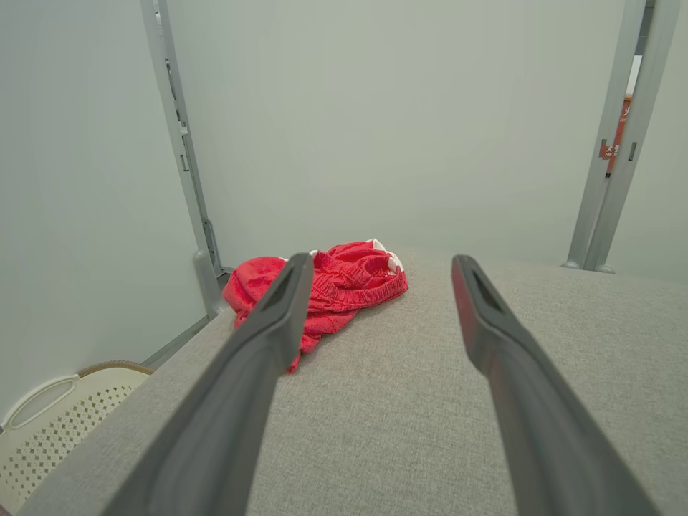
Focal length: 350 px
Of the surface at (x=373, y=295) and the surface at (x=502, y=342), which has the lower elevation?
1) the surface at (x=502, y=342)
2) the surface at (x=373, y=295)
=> 2) the surface at (x=373, y=295)
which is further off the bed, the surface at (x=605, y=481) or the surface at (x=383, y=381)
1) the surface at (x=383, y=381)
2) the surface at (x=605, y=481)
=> 2) the surface at (x=605, y=481)
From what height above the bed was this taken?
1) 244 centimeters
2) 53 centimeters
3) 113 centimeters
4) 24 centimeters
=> 4) 24 centimeters
